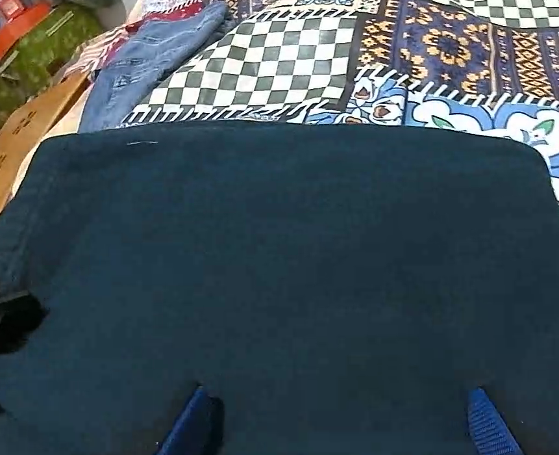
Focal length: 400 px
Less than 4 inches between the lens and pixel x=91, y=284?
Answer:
nope
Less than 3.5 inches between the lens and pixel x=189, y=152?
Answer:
nope
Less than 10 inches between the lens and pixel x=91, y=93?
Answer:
nope
